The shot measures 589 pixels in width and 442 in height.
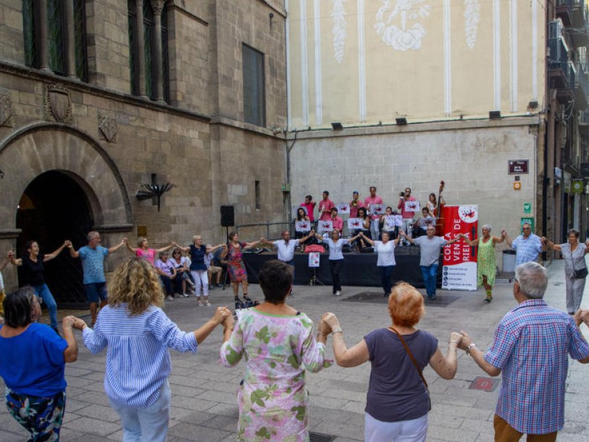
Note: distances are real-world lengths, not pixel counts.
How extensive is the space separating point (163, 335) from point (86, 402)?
3.47 metres

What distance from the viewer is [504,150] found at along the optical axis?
1759cm

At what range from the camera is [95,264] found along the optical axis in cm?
1019

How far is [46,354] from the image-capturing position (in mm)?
3631

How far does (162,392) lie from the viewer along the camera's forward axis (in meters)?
3.54

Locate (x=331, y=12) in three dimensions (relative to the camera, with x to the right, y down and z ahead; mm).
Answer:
(1365, -7588, 19957)

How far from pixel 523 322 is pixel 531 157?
50.9 feet

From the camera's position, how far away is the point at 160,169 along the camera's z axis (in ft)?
48.8

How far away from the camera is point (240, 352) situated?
3360 millimetres

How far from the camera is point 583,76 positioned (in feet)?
89.5

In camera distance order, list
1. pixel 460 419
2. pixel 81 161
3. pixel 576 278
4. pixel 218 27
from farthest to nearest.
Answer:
1. pixel 218 27
2. pixel 81 161
3. pixel 576 278
4. pixel 460 419

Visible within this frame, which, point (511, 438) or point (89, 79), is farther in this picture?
point (89, 79)

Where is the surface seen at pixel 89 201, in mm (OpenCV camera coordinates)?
(-4717, -443, 13051)

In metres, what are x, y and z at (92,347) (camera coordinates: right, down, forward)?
(-1.29, 0.81, 3.61)

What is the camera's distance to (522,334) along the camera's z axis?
10.6 feet

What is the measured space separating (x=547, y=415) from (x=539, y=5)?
1719 cm

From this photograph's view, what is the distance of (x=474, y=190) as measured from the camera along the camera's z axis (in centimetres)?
1804

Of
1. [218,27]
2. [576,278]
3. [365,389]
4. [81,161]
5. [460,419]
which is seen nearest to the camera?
[460,419]

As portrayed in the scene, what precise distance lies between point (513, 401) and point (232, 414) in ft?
10.9

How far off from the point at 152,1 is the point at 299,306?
9145 millimetres

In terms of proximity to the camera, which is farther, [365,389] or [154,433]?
[365,389]

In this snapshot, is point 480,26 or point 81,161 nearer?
point 81,161

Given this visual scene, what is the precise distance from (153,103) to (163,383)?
39.5ft
